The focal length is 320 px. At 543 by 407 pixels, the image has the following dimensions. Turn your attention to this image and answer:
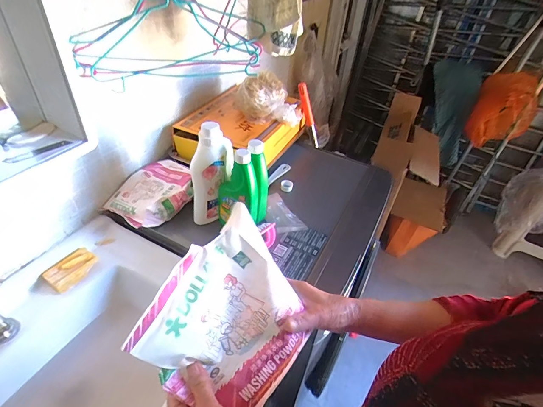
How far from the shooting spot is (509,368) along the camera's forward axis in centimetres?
23.1

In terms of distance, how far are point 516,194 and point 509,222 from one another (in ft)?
0.559

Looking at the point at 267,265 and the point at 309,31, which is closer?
the point at 267,265

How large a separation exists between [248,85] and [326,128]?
2.519 ft

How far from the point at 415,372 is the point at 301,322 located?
0.143 meters

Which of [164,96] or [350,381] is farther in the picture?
[350,381]

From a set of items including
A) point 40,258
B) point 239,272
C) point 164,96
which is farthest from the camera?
point 164,96

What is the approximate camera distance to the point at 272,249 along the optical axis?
764 millimetres

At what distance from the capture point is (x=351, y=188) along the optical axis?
1.167m

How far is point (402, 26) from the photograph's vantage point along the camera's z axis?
2026 mm

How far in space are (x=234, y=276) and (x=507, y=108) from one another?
1.712 m

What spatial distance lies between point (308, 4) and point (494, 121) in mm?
1078

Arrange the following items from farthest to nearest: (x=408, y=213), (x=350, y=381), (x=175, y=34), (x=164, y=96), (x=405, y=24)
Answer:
(x=405, y=24) → (x=408, y=213) → (x=350, y=381) → (x=164, y=96) → (x=175, y=34)

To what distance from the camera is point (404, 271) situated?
1958 mm

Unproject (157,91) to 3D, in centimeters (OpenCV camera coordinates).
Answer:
(-30.3, -29.8, 85.5)

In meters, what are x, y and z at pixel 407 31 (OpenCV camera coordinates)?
(0.873, -1.104, 2.059)

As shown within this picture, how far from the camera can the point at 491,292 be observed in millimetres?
1938

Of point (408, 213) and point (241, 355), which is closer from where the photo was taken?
point (241, 355)

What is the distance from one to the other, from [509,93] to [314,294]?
2.061 m

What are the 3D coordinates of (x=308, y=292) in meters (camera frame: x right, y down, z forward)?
(0.052, 0.124, 0.447)

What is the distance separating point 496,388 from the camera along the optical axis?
225 mm

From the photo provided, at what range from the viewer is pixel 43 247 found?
27.32 inches

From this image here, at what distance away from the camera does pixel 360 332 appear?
0.458 meters
